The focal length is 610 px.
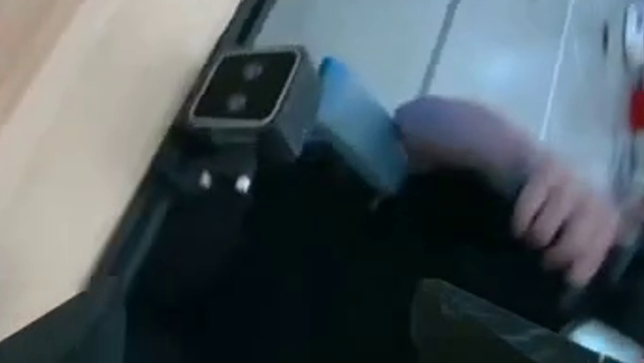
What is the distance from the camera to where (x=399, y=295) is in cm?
39.0

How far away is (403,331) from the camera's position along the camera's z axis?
382 mm

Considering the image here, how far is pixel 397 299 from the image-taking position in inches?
15.31

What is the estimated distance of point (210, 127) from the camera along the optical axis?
262 millimetres

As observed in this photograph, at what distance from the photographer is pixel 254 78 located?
27.0cm

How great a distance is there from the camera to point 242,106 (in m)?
0.261

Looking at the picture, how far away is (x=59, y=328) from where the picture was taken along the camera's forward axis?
0.077 m
